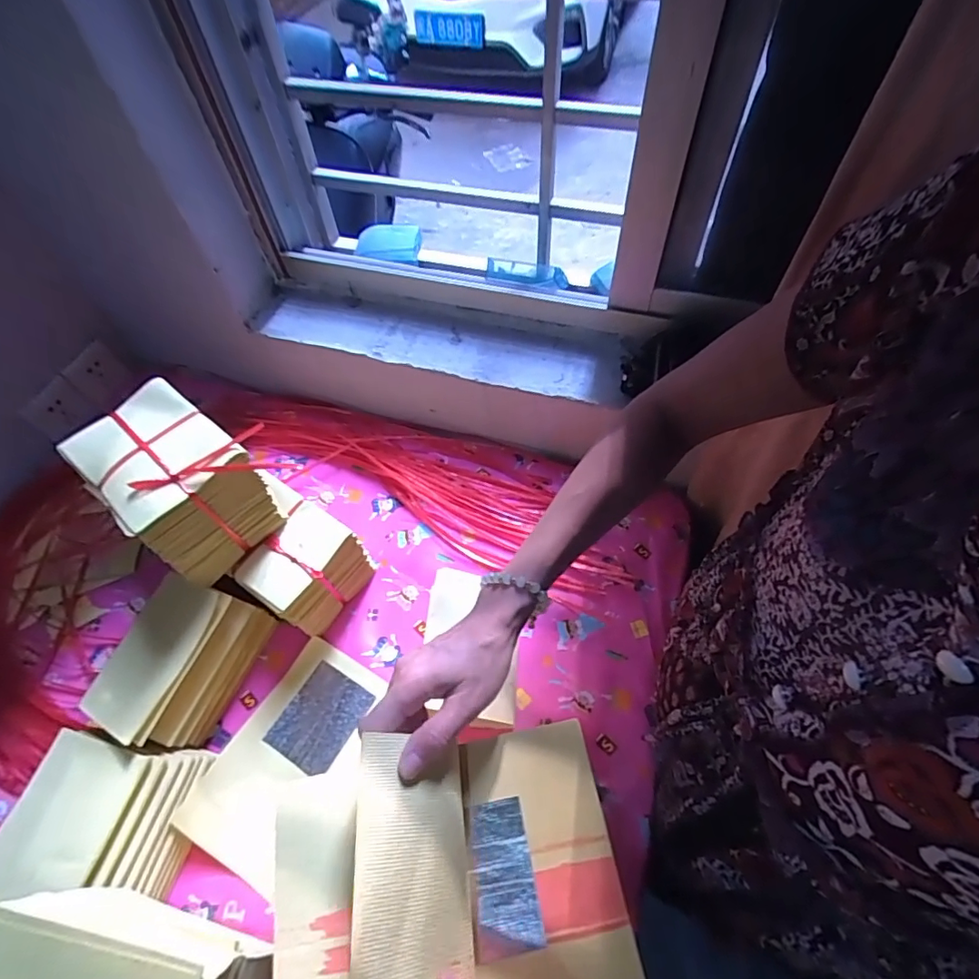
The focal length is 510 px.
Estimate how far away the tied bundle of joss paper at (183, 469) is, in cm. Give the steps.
Opposite edges: (116, 408), (240, 559)
True size: about 21.0 cm
Size in pixels = sqrt((240 - 116)^2 + (559 - 408)^2) = 195 px
Distance from the camera = focal length * true size / size in pixels = 510 * 21.0 / 195 = 54.9 cm
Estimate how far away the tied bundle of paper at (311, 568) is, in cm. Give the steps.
Opposite edges: (346, 526), (270, 610)
True size: about 14.1 cm
Size in pixels = sqrt((346 - 270)^2 + (610 - 526)^2) = 113 px
Distance from the camera = focal length * true size / size in pixels = 510 * 14.1 / 113 = 63.6 cm
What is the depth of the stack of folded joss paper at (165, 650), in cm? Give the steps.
Opposite edges: (226, 593), (125, 746)
True size: about 20.4 cm
Size in pixels = sqrt((226 - 125)^2 + (746 - 593)^2) = 183 px
Distance from the camera = focal length * true size / size in pixels = 510 * 20.4 / 183 = 56.9 cm
